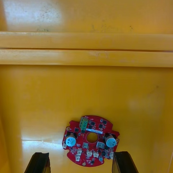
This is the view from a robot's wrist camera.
Operator: Which of pixel column 20, row 132 and pixel column 166, row 26 is at the greater distance from the camera?
[a] pixel column 166, row 26 [b] pixel column 20, row 132
Robot: b
Operator: How much distance separates the camera from the circuit board at column 90, row 145?
[a] 23 cm [b] 51 cm
Robot: a
Operator: Checking: how far is pixel column 61, row 164 from my camera right now?
[a] 12 cm [b] 25 cm
Robot: b
Operator: Estimate depth: pixel column 157, row 103.
[a] 46 cm [b] 23 cm
Robot: b
Operator: Please give distance of pixel column 157, row 103 from the circuit board at column 90, row 145.
[a] 40 cm [b] 23 cm [c] 13 cm
Robot: c
Operator: What depth would a depth sensor at the camera report for pixel column 58, row 125?
[a] 23 cm [b] 43 cm
Robot: a
Operator: Tell me how far into the scene pixel column 20, row 99 sits, measured from the camera.
[a] 22 cm [b] 36 cm
Robot: a
